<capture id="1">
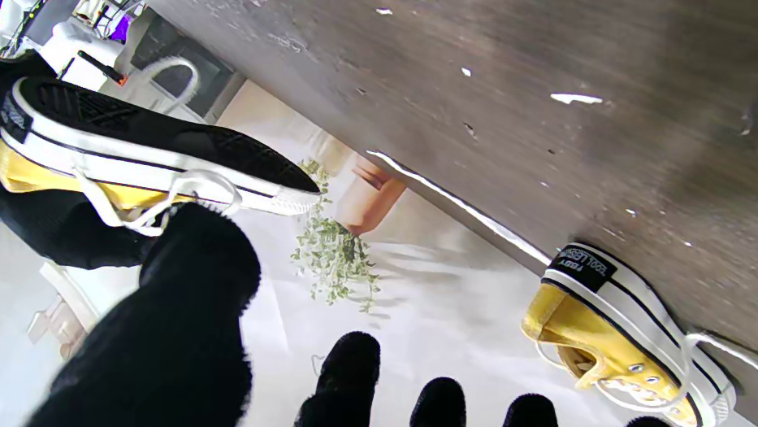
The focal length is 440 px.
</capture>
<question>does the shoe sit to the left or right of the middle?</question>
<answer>right</answer>
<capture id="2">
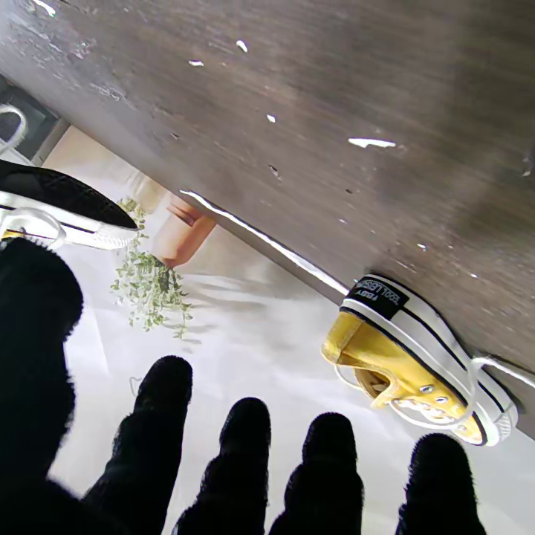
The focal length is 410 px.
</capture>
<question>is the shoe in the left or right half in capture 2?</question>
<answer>right</answer>
